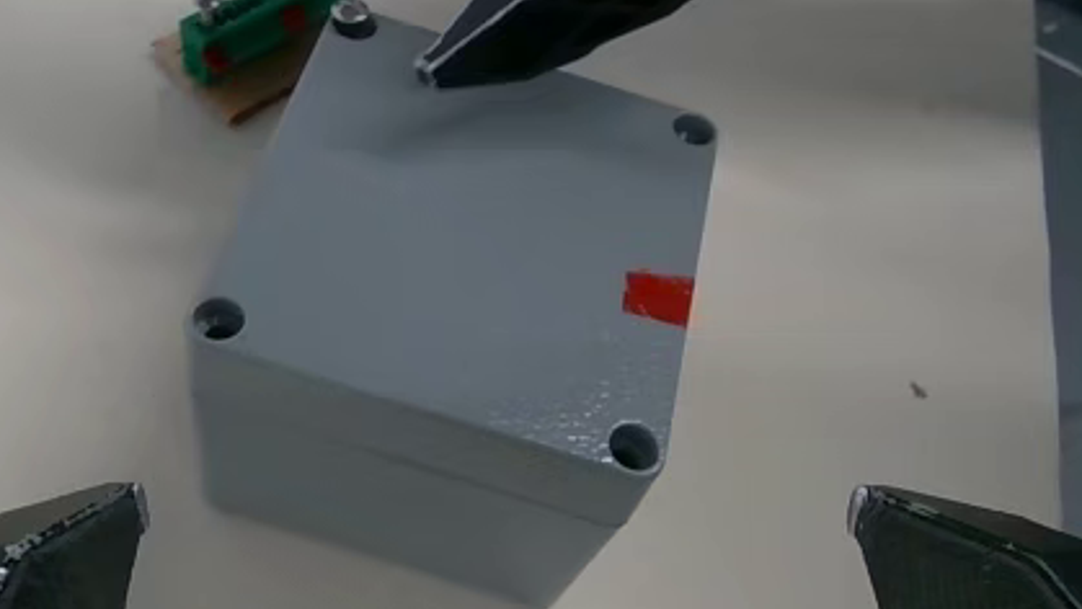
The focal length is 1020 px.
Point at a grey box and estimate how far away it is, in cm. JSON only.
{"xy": [435, 367], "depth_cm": 14.7}
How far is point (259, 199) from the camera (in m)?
0.156
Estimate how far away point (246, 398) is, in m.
0.153
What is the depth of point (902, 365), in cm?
23.9
